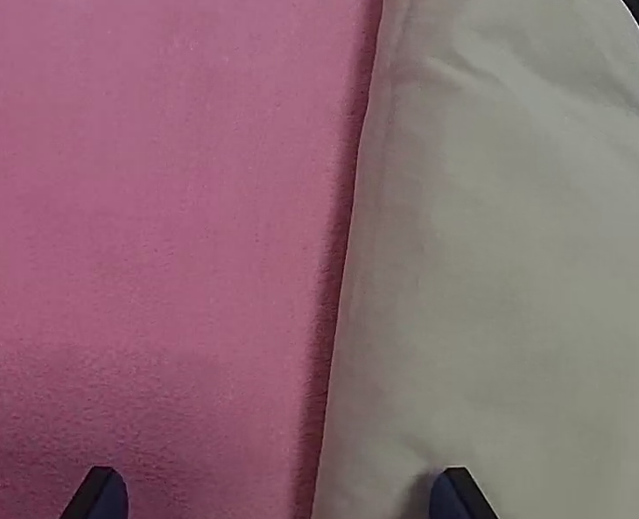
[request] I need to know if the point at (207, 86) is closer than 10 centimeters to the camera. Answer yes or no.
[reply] No.
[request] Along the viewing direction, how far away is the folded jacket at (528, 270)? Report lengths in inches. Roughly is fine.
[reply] 6 inches.
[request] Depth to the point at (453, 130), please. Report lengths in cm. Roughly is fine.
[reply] 15 centimeters.
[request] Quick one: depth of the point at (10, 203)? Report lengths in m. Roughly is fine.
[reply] 0.16 meters.
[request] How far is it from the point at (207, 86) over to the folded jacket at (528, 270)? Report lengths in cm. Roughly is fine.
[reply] 13 centimeters.
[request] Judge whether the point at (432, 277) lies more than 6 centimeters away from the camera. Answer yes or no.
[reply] Yes.
